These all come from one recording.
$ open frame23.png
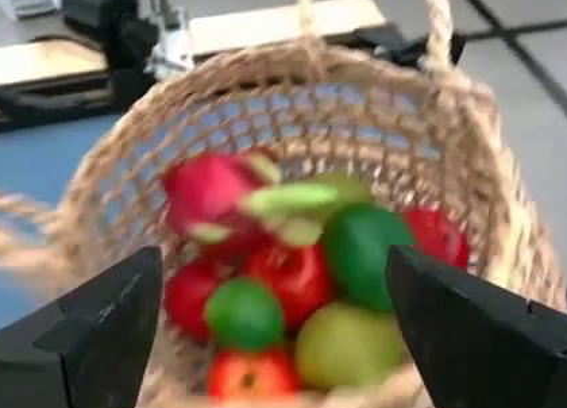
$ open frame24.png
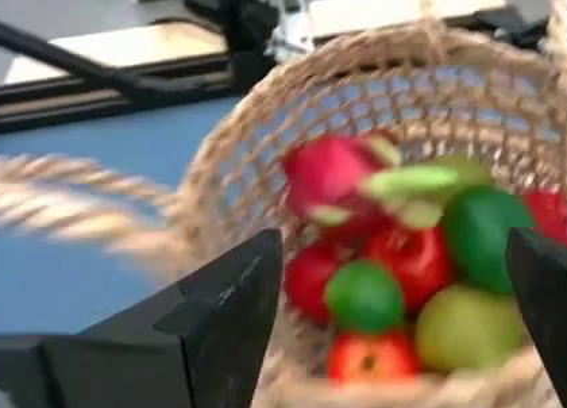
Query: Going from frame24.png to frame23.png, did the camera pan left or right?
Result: Right
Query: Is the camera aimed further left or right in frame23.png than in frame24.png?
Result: Right
